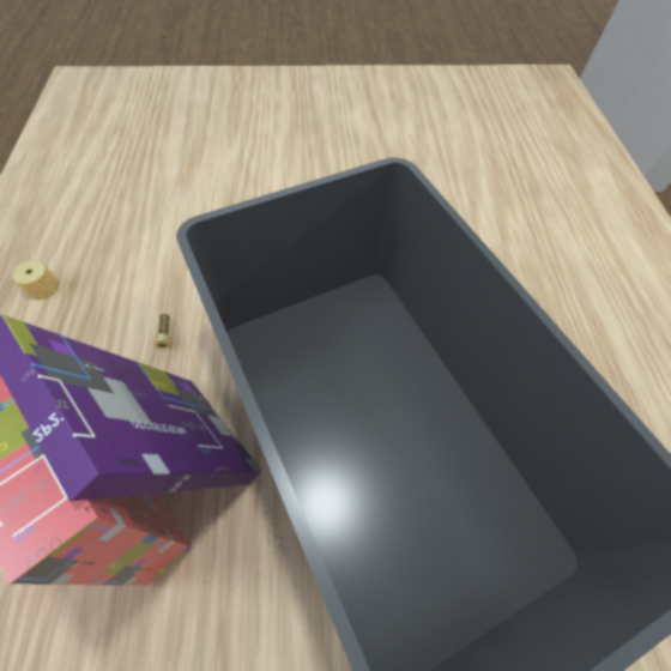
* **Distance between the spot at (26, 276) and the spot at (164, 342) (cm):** 13
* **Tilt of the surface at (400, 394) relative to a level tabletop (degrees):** 0
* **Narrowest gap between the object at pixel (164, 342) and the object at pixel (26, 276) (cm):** 10
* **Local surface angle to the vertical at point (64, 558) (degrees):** 0
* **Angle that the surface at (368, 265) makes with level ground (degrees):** 90
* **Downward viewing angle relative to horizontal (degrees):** 59
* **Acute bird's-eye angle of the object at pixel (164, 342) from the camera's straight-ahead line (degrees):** 11
